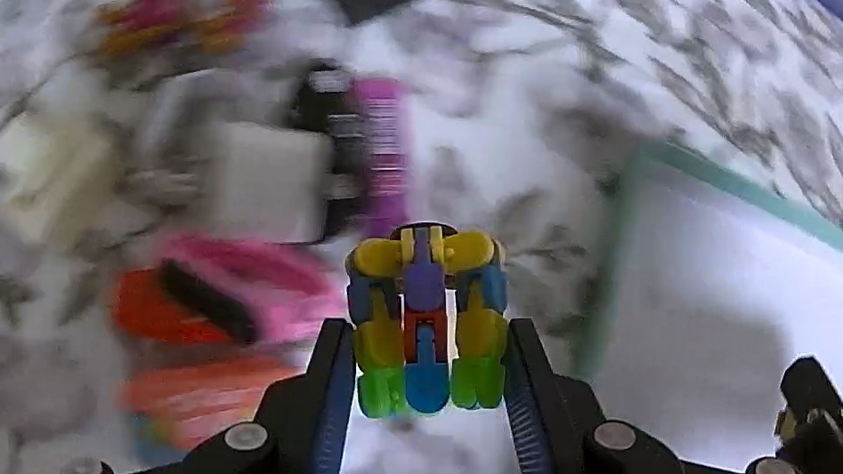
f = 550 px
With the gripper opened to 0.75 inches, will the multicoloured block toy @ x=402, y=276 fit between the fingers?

No

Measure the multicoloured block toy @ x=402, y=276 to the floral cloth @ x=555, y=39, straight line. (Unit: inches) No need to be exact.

8 inches

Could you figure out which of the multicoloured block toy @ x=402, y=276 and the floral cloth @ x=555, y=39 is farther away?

The floral cloth

